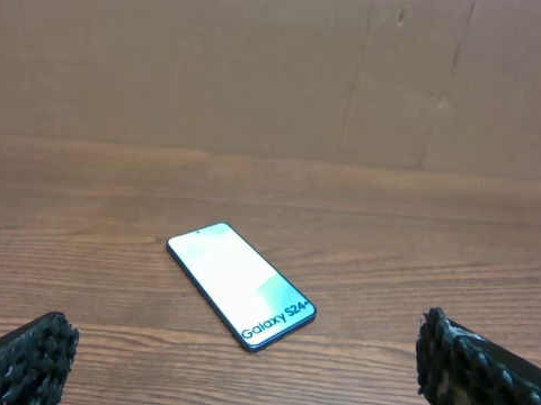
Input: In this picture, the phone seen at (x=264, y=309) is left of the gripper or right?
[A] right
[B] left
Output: A
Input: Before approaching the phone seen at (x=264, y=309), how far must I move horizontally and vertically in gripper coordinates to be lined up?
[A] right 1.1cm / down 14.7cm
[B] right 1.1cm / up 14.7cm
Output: A
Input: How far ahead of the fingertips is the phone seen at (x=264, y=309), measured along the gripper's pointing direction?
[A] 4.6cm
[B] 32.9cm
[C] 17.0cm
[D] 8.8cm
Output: C
